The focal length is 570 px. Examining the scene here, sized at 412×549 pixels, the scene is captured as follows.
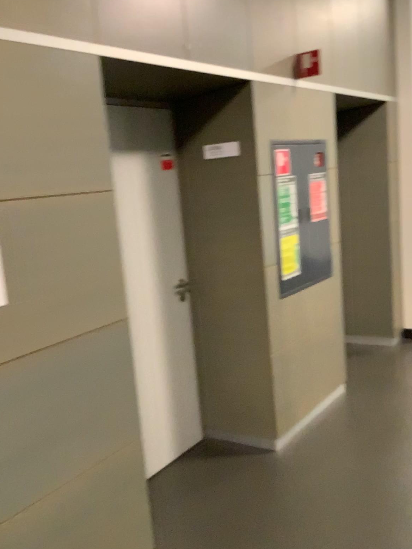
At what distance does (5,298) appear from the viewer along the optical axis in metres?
1.78

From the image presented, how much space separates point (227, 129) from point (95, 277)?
4.61ft

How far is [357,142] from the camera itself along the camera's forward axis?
4.78 m

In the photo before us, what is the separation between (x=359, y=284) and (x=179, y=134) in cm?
246

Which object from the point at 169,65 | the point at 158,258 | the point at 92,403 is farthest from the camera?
the point at 158,258

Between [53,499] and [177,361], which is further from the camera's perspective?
[177,361]

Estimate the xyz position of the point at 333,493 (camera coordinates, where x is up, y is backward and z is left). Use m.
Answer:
(-1.09, -2.82, -0.63)

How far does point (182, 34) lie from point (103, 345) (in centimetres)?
138

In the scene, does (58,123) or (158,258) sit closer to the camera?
(58,123)

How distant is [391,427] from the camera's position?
3.45m

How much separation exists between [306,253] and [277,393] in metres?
0.88

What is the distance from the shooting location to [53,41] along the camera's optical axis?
1883mm

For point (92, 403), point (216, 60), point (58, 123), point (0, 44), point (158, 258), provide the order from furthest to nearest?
1. point (158, 258)
2. point (216, 60)
3. point (92, 403)
4. point (58, 123)
5. point (0, 44)

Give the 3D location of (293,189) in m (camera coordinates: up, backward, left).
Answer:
(0.50, -3.34, -0.52)

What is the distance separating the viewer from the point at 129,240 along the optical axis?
289 cm

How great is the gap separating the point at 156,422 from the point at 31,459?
1304mm

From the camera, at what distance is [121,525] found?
88.5 inches

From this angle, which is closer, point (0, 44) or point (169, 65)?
point (0, 44)

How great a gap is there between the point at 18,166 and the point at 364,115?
3628 millimetres

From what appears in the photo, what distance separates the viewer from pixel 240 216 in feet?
10.4

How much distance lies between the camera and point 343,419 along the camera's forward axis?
3622 mm

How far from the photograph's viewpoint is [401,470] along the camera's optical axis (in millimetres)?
2979

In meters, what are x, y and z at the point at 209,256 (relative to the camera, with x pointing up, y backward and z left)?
(0.11, -3.34, -0.02)
